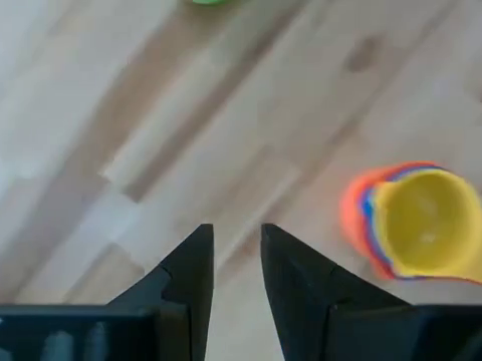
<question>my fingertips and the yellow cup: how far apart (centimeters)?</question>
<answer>I estimate 20 centimeters.</answer>
